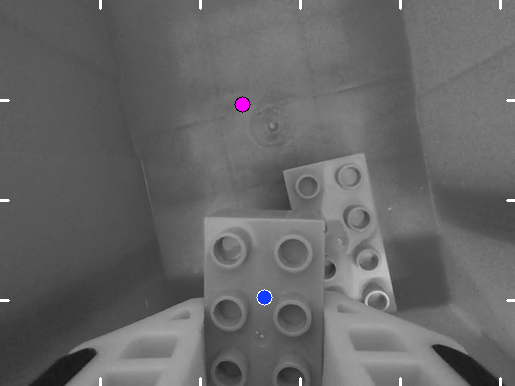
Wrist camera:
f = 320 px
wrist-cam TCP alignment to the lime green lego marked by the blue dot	right by 0.000 metres and up by 0.014 metres
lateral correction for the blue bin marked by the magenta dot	left by 0.008 metres
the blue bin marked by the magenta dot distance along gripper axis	0.073 metres
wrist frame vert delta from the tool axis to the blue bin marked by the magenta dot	up by 0.048 metres
